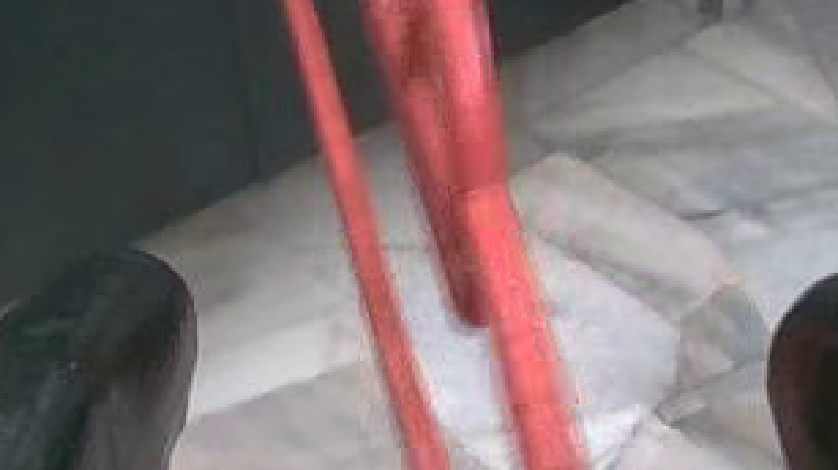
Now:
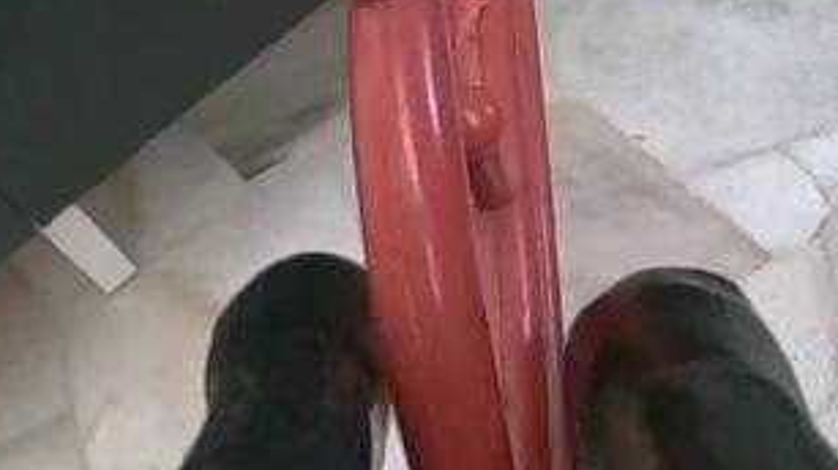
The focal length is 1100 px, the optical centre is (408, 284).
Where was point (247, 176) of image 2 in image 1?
hidden
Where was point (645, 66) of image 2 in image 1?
[438, 341]
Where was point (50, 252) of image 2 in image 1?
out of view
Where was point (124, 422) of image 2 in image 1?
out of view
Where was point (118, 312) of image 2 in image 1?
out of view
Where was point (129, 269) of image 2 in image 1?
out of view
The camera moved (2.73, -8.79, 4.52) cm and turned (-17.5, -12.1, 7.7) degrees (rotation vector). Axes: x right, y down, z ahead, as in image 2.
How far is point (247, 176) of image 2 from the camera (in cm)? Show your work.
Match in image 1: hidden, so can't triangulate
Estimated depth ≈ 96.0 cm
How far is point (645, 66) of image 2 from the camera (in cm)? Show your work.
Match in image 1: (438, 341)
Lens distortion: small
With the camera's turn undone = (438, 341) rotated by (17.5, 12.1, -7.7) degrees = (666, -26)
Disparity in y = -26 - 66 = -92 px
Pixels from centre = -26 - 284 = -310 px
Depth = (focal length * move down - pixels from centre * move ahead) / disparity = (1100 * (-8.79) - (-310) * 4.52) / (-92) = (-9669 - (-1401.2)) / (-92) = -8267.8 / (-92) = 89.9 cm
